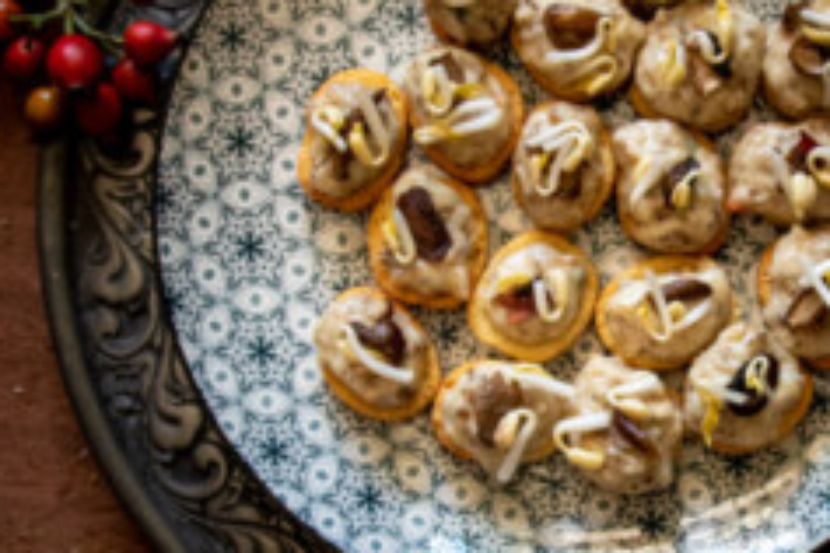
- What distance is the berry cluster at (82, 57) from the camera at? (Unit: centimetres) Digits only.
= 77.0
